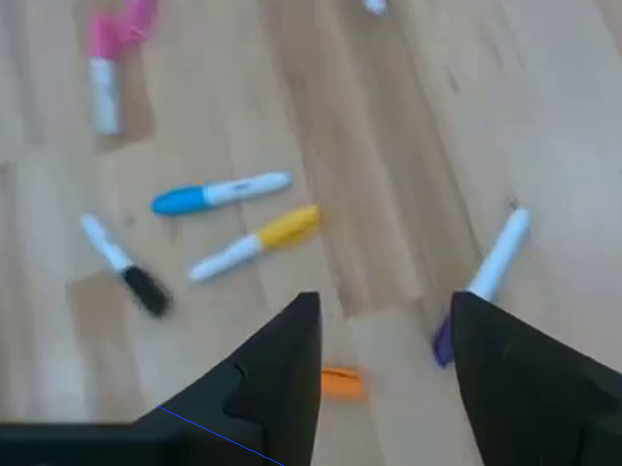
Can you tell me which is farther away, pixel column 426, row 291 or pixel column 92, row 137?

pixel column 92, row 137

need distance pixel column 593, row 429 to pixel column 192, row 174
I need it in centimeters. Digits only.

29.5

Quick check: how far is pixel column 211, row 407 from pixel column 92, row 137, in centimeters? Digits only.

33.3

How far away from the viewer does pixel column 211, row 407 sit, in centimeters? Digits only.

6.2

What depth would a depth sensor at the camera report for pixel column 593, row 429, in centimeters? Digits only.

5.6

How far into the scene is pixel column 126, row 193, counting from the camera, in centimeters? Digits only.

34.1

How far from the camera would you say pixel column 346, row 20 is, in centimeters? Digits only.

30.2

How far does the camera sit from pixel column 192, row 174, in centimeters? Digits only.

32.6

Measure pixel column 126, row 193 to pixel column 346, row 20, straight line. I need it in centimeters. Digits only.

17.6

